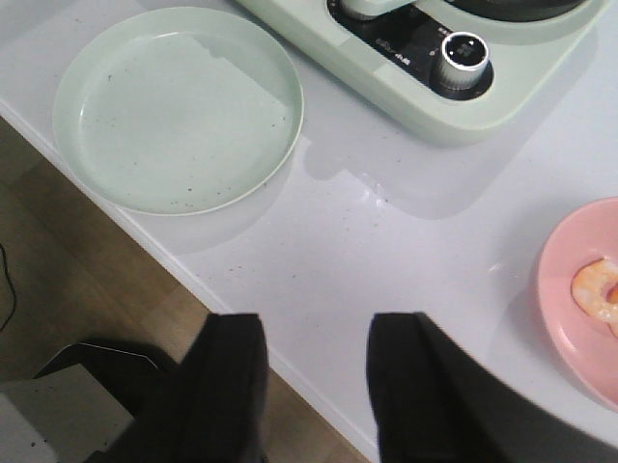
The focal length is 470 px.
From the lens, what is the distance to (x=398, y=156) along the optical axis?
0.374m

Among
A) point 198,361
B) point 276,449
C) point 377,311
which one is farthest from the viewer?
point 276,449

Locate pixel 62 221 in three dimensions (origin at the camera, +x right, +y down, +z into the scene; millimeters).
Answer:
(-599, 2, 1178)

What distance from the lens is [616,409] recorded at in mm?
256

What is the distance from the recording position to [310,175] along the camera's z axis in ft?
1.194

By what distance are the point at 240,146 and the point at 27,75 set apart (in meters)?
0.189

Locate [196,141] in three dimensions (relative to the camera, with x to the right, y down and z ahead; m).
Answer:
(-0.084, -0.061, 0.366)

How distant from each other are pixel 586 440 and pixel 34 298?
4.071 ft

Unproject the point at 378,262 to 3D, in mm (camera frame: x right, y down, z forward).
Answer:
(52, 30, 341)

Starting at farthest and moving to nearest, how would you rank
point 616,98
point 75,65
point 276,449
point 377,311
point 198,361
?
1. point 276,449
2. point 616,98
3. point 75,65
4. point 377,311
5. point 198,361

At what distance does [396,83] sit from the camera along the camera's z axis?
328 millimetres

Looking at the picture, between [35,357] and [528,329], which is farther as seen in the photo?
[35,357]

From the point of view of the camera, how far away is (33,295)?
1107 mm

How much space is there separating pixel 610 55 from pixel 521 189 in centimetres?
16.5

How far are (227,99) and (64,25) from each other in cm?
16.3

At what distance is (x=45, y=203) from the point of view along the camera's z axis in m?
1.193

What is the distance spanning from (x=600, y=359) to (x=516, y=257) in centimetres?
8.3

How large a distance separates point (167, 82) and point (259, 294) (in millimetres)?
190

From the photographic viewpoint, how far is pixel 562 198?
0.367 meters

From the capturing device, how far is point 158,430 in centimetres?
7.3

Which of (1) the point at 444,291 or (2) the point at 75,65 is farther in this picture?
(2) the point at 75,65

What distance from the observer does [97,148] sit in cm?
36.1

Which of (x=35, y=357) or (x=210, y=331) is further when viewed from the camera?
(x=35, y=357)
